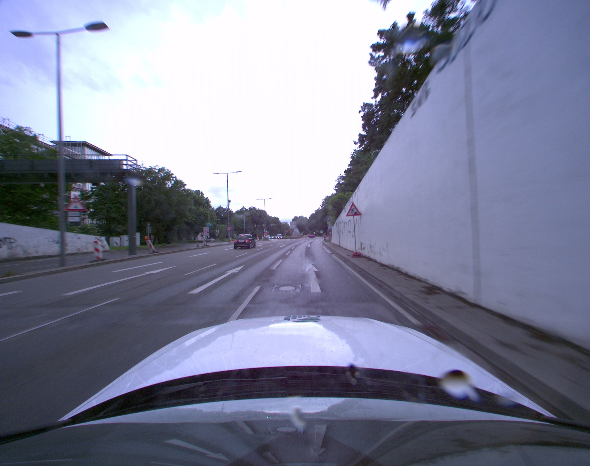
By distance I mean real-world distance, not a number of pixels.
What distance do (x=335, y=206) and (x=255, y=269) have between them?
42.2ft

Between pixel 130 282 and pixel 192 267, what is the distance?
309cm

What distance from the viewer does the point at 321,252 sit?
16.3 metres

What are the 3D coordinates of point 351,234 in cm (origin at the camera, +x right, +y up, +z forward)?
(359, -22, 1527)

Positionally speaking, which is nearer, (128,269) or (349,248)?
(128,269)

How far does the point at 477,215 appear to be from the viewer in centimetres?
391

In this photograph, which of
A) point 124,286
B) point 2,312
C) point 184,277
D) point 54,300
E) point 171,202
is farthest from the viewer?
point 171,202

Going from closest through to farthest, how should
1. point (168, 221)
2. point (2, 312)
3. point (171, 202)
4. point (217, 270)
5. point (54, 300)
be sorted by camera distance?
point (2, 312)
point (54, 300)
point (217, 270)
point (171, 202)
point (168, 221)

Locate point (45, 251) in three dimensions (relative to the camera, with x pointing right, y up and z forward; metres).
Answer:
(-23.88, -1.85, 20.80)

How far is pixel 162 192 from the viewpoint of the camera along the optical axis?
4099 centimetres

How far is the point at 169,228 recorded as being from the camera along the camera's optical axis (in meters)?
45.3

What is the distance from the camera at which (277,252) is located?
56.4 feet

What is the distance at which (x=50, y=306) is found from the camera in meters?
4.82

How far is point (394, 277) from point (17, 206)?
3314cm

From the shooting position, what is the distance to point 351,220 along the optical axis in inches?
597

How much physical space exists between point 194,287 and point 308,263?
18.9 feet

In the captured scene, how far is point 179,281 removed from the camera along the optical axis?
7199mm

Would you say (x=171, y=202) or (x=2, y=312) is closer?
(x=2, y=312)

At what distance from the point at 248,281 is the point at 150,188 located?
39819mm

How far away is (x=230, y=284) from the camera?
6658 mm

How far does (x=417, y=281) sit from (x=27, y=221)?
33042mm

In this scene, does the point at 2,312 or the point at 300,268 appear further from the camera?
the point at 300,268

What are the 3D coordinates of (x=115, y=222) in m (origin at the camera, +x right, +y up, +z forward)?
(-28.18, 1.44, 33.86)
